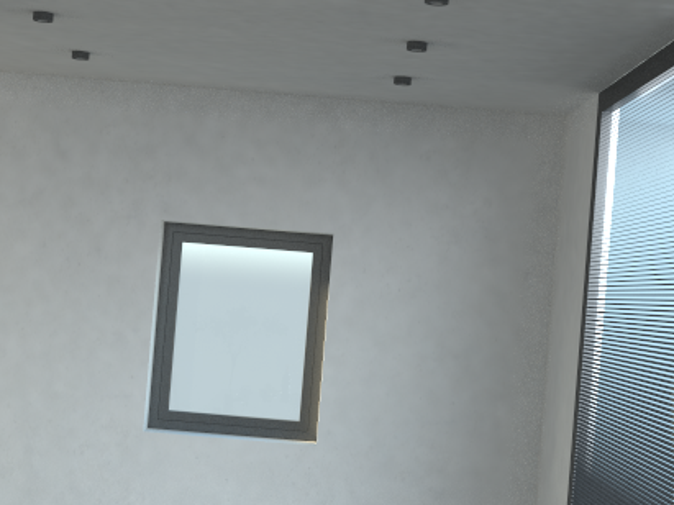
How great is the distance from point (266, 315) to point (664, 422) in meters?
3.11

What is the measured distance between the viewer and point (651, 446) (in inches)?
202

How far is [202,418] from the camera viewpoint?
7.70m

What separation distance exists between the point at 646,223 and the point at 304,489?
2719 millimetres

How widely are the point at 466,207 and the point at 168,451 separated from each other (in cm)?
200

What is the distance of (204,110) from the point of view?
7.55 m

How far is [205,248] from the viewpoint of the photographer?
7741 millimetres

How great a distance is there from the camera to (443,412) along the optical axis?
752cm

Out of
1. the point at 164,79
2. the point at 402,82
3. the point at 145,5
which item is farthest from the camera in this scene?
the point at 164,79

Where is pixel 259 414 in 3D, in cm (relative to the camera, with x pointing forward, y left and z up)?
(772, 41, -86)

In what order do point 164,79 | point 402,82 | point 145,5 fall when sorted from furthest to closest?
point 164,79, point 402,82, point 145,5

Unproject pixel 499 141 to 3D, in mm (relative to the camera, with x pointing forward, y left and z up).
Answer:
(7569, -840, 573)

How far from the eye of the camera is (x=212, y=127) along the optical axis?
7546 millimetres

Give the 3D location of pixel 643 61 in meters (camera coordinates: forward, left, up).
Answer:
(5.78, -1.21, 0.75)

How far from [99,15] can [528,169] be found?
2.73m

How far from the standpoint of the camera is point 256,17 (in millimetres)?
5472

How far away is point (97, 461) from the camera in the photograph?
7485mm

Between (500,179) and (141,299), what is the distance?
1.96 metres

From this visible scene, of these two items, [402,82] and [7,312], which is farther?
[7,312]

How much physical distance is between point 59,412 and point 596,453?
288 cm

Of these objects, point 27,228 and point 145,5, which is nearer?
point 145,5

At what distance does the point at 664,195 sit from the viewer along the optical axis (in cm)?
530

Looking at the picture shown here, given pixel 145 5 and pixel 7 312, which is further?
pixel 7 312
